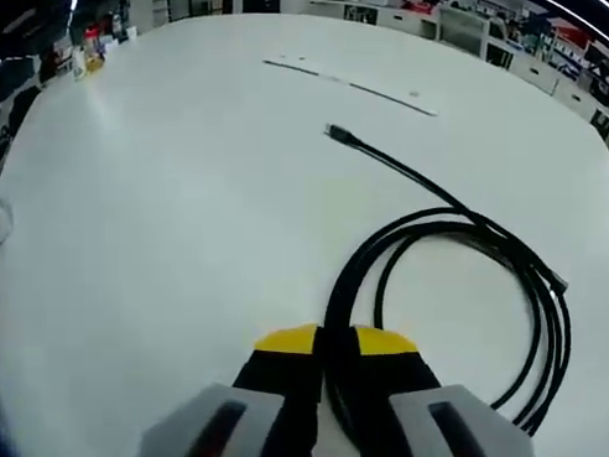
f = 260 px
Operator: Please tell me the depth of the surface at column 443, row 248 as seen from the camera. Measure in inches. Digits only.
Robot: 6.2
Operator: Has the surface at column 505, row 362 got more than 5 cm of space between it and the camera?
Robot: Yep.
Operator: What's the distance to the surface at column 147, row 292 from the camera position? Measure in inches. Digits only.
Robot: 5.6
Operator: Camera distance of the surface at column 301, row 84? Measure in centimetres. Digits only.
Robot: 31.6
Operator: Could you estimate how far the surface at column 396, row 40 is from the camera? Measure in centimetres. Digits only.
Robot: 56.8
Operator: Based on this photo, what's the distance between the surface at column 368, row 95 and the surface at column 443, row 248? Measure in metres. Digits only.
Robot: 0.230
